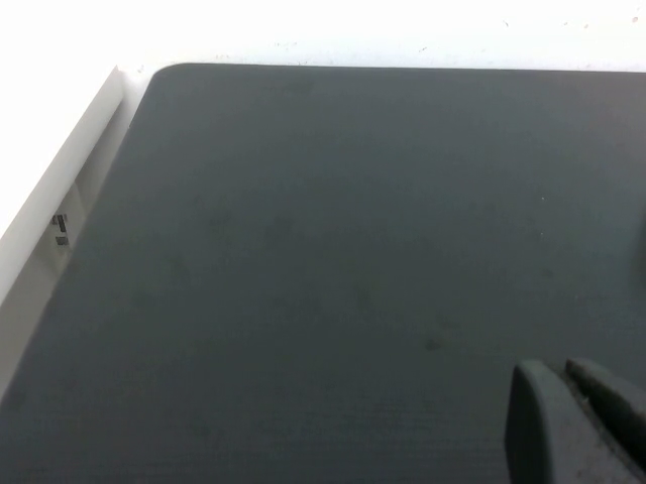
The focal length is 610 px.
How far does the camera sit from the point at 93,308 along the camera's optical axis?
357 millimetres

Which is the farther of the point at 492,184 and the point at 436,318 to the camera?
the point at 492,184

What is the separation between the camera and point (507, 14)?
24.20 inches

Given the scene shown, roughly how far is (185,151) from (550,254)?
28.5 cm

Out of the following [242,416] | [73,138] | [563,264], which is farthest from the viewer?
[73,138]

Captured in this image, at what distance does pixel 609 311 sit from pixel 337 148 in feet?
0.78

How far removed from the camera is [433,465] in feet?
0.94

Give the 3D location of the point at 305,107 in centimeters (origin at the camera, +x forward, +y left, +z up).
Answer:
(54.9, 1.2, 12.9)

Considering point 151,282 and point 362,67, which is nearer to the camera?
point 151,282

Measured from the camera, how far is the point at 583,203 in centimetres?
44.1

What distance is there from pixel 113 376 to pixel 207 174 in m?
0.19

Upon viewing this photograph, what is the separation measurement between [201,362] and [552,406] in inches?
10.20

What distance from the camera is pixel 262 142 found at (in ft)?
1.65

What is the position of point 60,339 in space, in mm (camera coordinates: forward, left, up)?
(339, 143, -49)

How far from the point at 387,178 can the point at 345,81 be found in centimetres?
17.1

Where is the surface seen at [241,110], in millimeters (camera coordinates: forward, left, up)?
(544, 69, 125)

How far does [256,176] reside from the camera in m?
0.46

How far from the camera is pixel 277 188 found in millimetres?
453

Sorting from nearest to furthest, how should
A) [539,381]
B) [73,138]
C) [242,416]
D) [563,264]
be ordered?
1. [539,381]
2. [242,416]
3. [563,264]
4. [73,138]

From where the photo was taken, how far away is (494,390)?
31.7 centimetres

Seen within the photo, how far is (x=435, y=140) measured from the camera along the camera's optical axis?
1.661 ft

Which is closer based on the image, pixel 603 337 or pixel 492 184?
pixel 603 337

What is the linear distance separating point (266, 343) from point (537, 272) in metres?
0.18
